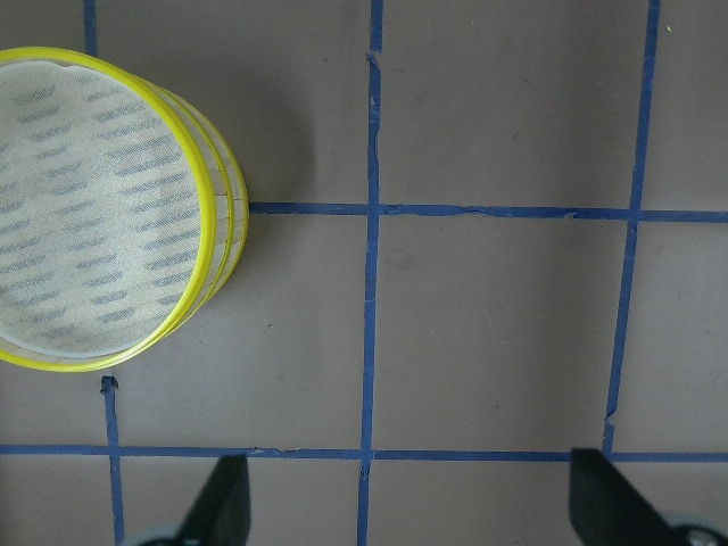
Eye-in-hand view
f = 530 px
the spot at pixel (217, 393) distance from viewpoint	505 millimeters
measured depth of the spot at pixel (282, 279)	486 millimeters
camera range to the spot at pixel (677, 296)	493 millimeters
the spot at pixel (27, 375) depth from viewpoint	501 millimeters
